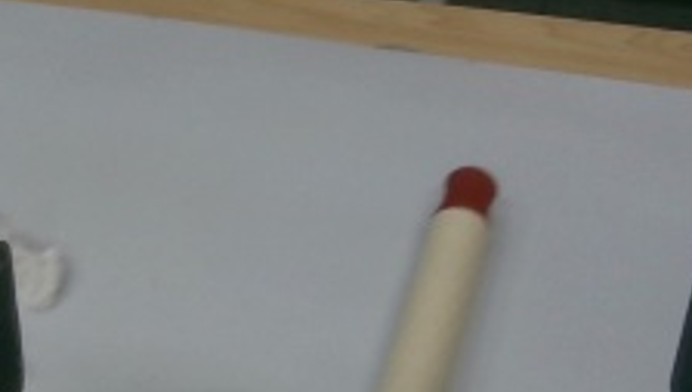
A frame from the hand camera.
The depth of point 471,140 is 33 centimeters.
The depth of point 248,211 is 29 centimeters.
The depth of point 301,35 is 45 centimeters.
The depth of point 325,208 is 30 centimeters.
The depth of point 66,205 is 30 centimeters.
The depth of point 233,359 is 24 centimeters.
The camera sees point 285,109 at a depth of 35 centimeters.
